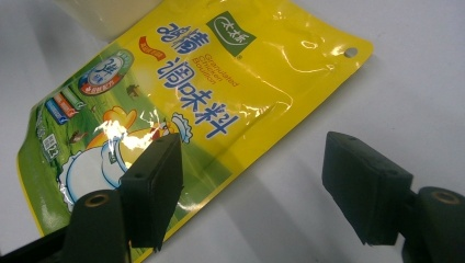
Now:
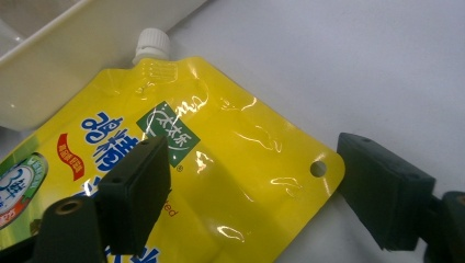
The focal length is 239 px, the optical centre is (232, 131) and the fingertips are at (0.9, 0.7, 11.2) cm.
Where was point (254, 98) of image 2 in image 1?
[302, 9]
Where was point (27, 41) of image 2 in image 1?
out of view
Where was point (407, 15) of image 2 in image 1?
out of view
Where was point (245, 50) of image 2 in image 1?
out of view
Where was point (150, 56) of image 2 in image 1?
out of view
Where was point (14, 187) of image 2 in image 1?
[110, 69]
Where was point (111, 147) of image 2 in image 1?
[186, 39]
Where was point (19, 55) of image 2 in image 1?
out of view
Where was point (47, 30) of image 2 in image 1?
out of view
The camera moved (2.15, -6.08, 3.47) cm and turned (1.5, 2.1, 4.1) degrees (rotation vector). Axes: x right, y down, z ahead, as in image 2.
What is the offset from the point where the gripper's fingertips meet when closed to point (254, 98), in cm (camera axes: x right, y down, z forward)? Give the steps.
Match in image 1: (302, 9)
Lens distortion: small
With the camera's turn undone = (302, 9) rotated by (-1.5, -2.1, -4.1) degrees = (283, 14)
Parallax in y = 14 - 98 = -84 px
Pixels from centre = 14 - 131 = -117 px
Depth = (focal length × move down - pixels from centre × move ahead) / parallax = (239 × (-6.08) - (-117) × 3.47) / (-84) = (-1453.12 - (-405.99)) / (-84) = -1047.13 / (-84) = 12.5 cm
Right of the camera = (x - centre x) × depth / focal length = (254 - 232) × 12.5 / 239 = 1.2 cm
Down from the camera = (y - centre y) × depth / focal length = (98 - 131) × 12.5 / 239 = -1.7 cm
Offset = (right, down, depth) - fingertips = (1.2, -1.7, 12.5) - (0.9, 0.7, 11.2) = (0.3, -2.4, 1.3) cm
Between the fingers? no
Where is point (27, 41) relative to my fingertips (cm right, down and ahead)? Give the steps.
Match in image 1: out of view, so can't triangulate
Depth by eye ≈ 11.9 cm
Right of the camera = (x - centre x) × depth / focal length = (27 - 232) × 11.9 / 239 = -10.2 cm
Down from the camera = (y - centre y) × depth / focal length = (41 - 131) × 11.9 / 239 = -4.5 cm
Offset = (right, down, depth) - fingertips = (-10.2, -4.5, 11.9) - (0.9, 0.7, 11.2) = (-11.1, -5.2, 0.7) cm
Between the fingers? no
